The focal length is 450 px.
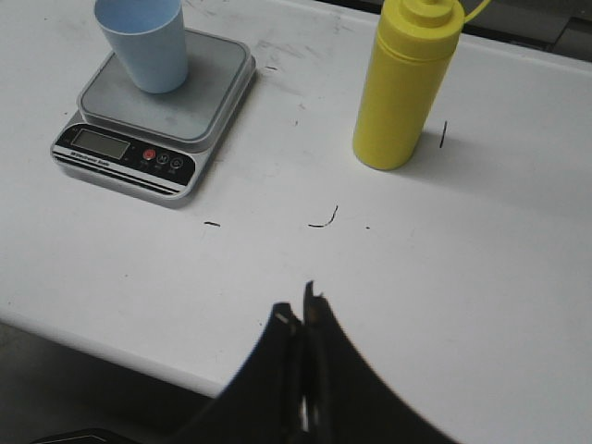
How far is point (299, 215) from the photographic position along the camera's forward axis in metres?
0.440

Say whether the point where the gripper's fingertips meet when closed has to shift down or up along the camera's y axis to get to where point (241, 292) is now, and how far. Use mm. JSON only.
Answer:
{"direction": "down", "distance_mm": 40}

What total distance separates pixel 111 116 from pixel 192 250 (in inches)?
6.21

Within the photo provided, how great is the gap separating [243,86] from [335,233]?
0.191m

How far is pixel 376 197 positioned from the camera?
0.451 m

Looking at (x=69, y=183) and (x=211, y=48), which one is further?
(x=211, y=48)

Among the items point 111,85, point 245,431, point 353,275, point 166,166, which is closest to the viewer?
point 245,431

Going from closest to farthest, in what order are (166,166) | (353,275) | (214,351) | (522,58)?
1. (214,351)
2. (353,275)
3. (166,166)
4. (522,58)

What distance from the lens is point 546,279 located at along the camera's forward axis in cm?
41.2

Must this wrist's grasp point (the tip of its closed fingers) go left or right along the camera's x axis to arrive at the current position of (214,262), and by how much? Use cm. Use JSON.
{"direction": "left", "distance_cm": 7.5}

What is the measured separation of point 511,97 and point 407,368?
33.5 cm

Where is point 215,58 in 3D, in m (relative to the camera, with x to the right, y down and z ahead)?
(-0.083, -0.162, 0.487)

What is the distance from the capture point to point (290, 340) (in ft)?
0.300

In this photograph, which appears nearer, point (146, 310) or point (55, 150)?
point (146, 310)

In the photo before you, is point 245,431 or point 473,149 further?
point 473,149

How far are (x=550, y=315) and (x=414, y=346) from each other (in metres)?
0.123

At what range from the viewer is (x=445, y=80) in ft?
1.744

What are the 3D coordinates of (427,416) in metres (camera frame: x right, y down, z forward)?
(0.104, 0.158, 0.354)

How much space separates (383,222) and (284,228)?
9.6 cm

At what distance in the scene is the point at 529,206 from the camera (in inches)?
17.73

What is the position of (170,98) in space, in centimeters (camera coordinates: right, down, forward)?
(-12.3, -11.3, 45.9)

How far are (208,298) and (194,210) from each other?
0.090 meters

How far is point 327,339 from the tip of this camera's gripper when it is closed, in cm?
2.7

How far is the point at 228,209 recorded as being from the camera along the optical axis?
441mm

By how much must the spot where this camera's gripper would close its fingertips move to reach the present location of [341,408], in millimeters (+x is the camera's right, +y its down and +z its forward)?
(4, -2, -48)

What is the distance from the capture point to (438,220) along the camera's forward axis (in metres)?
0.441

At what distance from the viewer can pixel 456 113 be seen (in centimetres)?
50.8
